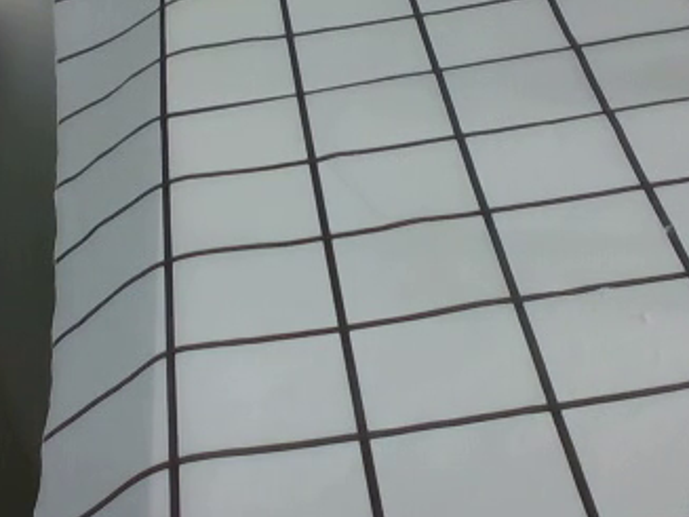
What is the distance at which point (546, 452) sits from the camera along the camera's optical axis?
323 mm

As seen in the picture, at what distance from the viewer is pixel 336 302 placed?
37.2 centimetres

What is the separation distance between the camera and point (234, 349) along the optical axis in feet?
1.183

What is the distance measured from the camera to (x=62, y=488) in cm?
33.4

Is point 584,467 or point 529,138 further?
point 529,138

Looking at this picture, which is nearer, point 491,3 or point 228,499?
point 228,499

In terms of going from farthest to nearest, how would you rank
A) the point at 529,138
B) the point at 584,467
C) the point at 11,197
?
the point at 11,197 > the point at 529,138 > the point at 584,467

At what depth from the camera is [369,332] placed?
0.361m

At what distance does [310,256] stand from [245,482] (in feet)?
0.290

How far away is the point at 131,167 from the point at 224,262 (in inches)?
2.72

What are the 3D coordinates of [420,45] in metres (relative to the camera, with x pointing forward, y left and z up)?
(0.479, -0.028, 0.080)

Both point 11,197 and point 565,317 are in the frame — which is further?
point 11,197

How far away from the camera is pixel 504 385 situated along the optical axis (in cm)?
34.2

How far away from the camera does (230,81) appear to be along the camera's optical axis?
18.52 inches

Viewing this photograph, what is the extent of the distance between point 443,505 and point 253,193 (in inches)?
5.58

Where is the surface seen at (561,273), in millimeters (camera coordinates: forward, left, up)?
(374, -63, -4)

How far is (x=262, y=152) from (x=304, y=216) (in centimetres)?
4.0

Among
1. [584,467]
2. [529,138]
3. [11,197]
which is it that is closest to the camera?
[584,467]

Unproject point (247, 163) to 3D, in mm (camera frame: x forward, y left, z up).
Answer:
(430, 33, 32)

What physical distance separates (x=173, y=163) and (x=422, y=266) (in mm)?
102

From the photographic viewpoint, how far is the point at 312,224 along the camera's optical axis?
0.401 m

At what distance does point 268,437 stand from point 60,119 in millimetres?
195

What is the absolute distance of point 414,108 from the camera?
0.446m
